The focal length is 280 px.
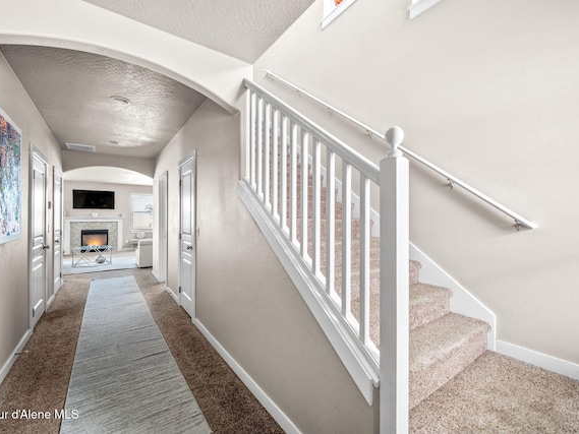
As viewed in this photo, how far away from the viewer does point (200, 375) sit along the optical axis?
2306 mm

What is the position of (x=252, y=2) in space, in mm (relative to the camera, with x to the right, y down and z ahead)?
(-213, -1266, 1667)

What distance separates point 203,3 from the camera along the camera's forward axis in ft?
5.49

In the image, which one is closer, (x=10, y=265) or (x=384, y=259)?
(x=384, y=259)

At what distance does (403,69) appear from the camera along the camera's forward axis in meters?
2.20

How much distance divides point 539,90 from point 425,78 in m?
0.73

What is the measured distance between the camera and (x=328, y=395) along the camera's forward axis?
1331 mm

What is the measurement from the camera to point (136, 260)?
743 cm

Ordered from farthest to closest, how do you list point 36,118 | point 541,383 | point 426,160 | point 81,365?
point 36,118
point 81,365
point 426,160
point 541,383

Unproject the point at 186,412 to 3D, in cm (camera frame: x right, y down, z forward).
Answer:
(-67, 128, 186)

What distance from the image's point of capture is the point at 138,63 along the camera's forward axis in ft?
6.33

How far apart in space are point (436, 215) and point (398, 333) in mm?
1313

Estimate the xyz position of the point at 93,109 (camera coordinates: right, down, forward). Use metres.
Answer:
(-2.38, -1.31, 3.50)

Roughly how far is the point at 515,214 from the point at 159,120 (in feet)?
13.2

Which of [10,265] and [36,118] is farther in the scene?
[36,118]

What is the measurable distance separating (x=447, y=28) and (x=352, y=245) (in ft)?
5.47

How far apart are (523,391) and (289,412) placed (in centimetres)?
122

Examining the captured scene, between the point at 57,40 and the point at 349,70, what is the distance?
2.18 metres

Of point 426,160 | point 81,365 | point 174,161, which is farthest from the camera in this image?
point 174,161

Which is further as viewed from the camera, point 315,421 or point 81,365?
point 81,365

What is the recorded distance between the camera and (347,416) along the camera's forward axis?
3.97 feet

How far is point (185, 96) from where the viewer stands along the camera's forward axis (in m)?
3.14

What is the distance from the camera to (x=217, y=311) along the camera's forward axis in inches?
109
